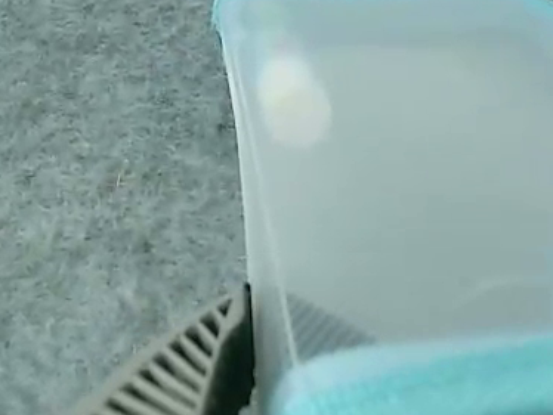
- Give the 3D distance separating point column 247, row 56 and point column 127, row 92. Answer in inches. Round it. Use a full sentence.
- Taking depth into account, point column 247, row 56 and point column 127, row 92 are 2 in apart.
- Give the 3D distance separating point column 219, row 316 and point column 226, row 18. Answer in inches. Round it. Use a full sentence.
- Taking depth into account, point column 219, row 316 and point column 226, row 18 are 7 in apart.
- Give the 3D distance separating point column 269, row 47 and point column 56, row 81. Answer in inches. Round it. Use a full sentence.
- Taking depth into account, point column 269, row 47 and point column 56, row 81 are 3 in apart.
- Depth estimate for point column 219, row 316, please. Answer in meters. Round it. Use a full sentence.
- Point column 219, row 316 sits 0.12 m from the camera.
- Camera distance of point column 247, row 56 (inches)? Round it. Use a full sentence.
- From where the picture was taken, point column 247, row 56 is about 10 in away.
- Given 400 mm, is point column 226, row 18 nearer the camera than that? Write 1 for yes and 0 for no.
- 1
